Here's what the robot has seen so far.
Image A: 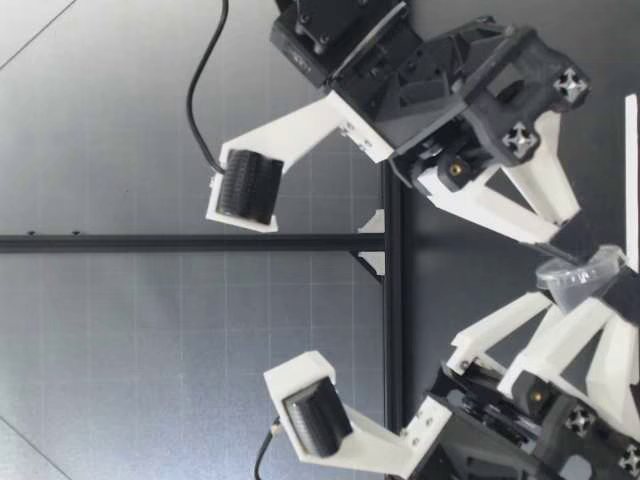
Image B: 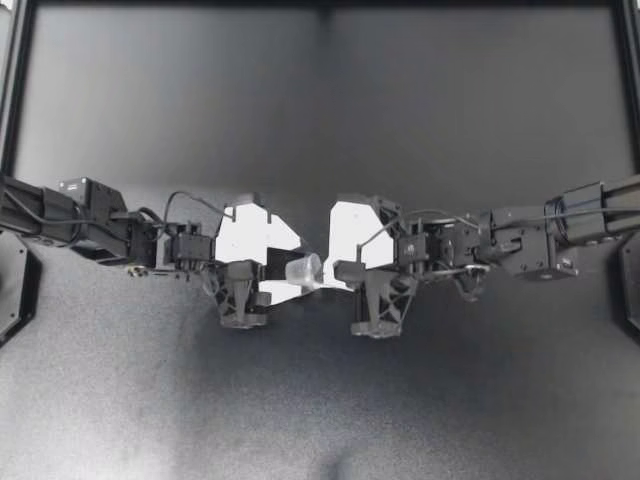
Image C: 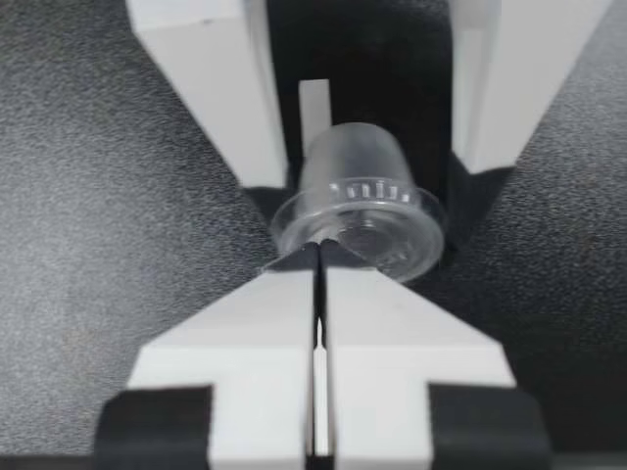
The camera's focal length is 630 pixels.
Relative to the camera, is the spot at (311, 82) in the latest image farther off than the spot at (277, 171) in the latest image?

Yes

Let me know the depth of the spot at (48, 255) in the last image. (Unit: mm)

Roughly 182 mm

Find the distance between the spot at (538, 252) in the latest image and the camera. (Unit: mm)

Roughly 175 mm

